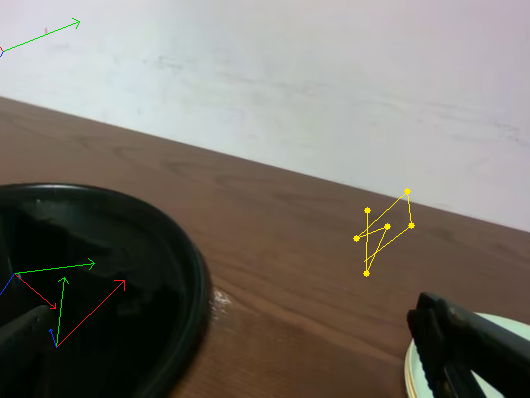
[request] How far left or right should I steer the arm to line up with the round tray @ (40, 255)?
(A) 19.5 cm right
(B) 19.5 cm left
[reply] (B)
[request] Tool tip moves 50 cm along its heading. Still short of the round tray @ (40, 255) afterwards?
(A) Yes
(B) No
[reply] (B)
